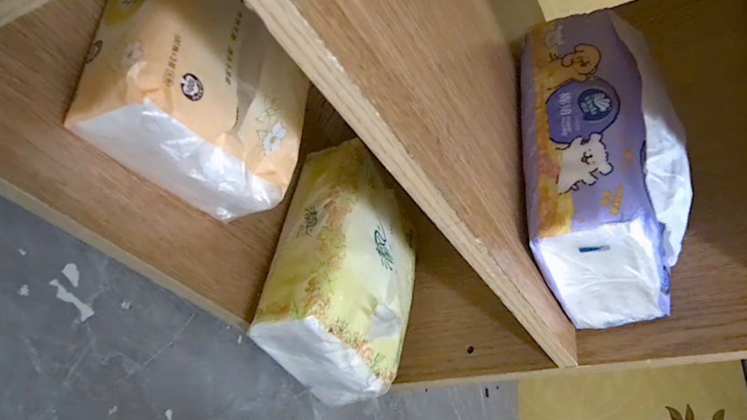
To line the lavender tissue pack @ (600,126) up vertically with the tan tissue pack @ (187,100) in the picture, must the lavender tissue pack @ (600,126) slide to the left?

Yes.

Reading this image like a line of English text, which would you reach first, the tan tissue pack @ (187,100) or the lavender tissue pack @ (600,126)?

The tan tissue pack.

